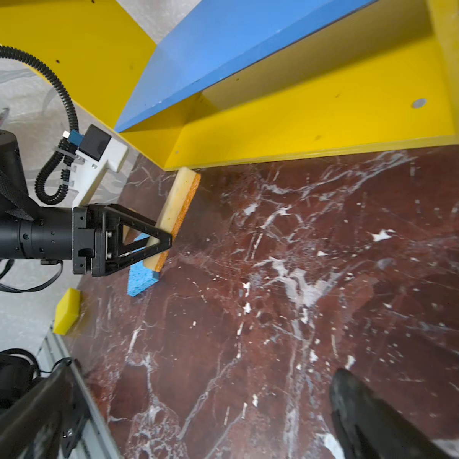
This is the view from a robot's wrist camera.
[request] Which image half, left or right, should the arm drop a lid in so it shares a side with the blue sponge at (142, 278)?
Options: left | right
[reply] left
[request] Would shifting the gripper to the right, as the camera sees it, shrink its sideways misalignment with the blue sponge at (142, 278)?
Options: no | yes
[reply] no
